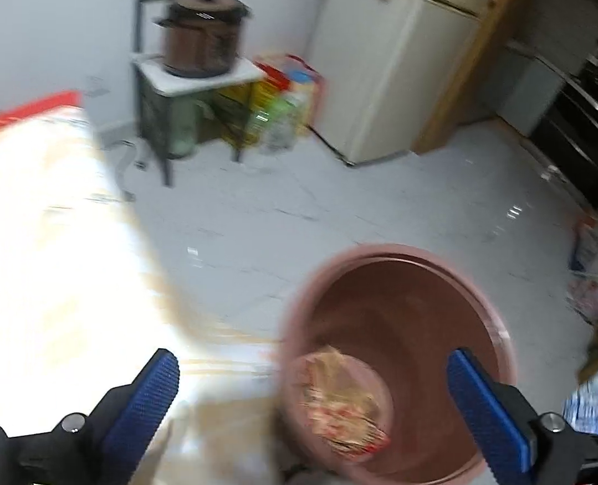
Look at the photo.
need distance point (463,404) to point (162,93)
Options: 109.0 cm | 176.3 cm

109.0 cm

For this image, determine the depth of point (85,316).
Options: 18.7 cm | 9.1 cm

18.7 cm

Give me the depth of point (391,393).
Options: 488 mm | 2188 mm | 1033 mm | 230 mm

488 mm

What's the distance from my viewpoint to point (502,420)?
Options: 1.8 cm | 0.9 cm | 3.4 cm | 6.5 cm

6.5 cm

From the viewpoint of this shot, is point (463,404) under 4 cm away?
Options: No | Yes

No

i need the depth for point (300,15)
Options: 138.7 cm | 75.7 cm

138.7 cm

